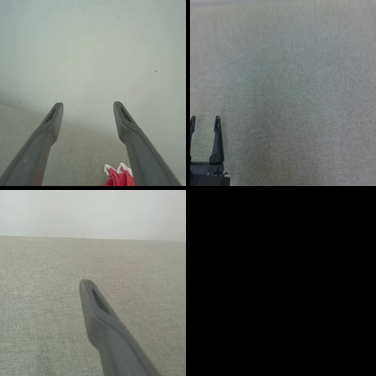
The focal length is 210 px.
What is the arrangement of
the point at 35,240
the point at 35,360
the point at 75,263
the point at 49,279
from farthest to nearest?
the point at 35,240 > the point at 75,263 > the point at 49,279 > the point at 35,360

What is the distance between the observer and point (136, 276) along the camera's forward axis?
0.29m

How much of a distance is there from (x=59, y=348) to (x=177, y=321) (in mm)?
129

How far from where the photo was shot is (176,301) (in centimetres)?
26.4

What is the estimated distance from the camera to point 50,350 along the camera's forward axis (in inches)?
6.42

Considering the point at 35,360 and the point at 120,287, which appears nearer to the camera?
the point at 35,360

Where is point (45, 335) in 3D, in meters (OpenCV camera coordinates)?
(-0.039, 0.045, 0.173)

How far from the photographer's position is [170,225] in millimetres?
653

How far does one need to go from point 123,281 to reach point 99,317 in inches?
7.54

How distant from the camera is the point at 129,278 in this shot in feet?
0.92

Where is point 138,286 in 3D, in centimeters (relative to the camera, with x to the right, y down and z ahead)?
(5.2, 0.4, 27.1)

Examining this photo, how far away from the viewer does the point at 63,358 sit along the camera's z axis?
0.16 m

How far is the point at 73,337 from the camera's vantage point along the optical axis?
0.589 ft

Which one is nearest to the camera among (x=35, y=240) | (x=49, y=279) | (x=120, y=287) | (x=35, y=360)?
(x=35, y=360)

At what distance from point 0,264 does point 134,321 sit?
0.542ft

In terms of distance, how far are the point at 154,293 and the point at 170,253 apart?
163 millimetres

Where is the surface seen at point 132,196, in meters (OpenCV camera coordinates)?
(0.100, -0.224, 0.555)

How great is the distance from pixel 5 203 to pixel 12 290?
0.33 metres

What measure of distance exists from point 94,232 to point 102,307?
0.51 meters

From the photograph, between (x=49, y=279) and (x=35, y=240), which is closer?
(x=49, y=279)

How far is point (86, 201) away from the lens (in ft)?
1.69

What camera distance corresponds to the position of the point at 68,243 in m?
0.35
